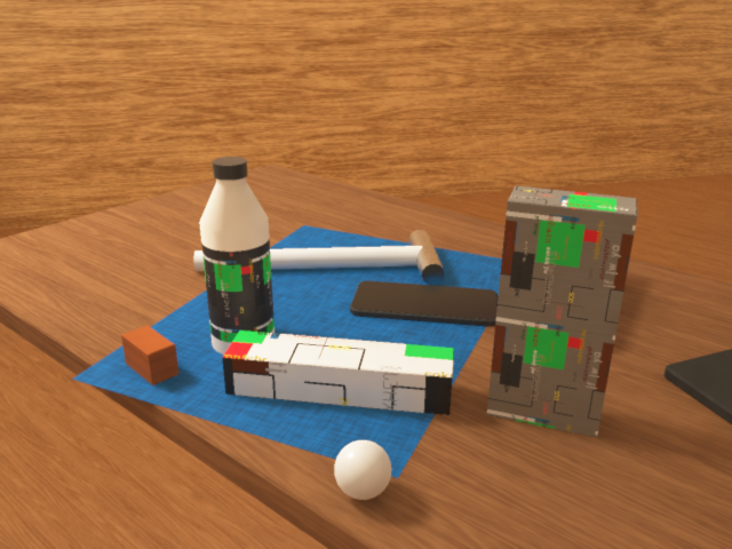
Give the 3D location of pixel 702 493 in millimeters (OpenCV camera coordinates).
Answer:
(239, 156, 485)

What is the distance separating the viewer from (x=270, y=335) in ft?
1.993

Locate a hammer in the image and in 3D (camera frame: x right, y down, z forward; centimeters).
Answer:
(359,257), at (-0.8, -2.0, 82.1)

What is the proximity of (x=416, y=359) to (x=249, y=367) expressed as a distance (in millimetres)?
141

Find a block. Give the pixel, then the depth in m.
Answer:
(150, 355), 0.590 m

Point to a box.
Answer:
(559,305)

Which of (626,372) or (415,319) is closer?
(626,372)

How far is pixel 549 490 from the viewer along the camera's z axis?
0.487m

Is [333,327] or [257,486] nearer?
[257,486]

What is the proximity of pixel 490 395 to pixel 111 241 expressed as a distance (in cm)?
58.1

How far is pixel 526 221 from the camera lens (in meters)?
0.490

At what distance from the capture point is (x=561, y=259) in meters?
0.492

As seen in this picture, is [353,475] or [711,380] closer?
[353,475]

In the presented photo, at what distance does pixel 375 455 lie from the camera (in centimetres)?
46.4

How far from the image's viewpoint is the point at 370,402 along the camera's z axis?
57.1 centimetres

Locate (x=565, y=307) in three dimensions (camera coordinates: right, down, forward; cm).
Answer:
(14.8, 2.4, 50.6)

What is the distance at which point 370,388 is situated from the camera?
0.566 m

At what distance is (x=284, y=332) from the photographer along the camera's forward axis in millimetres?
691

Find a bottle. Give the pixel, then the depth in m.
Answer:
(236,256), 0.605 m

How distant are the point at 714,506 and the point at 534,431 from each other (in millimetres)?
134

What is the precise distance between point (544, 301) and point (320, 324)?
26.9 cm
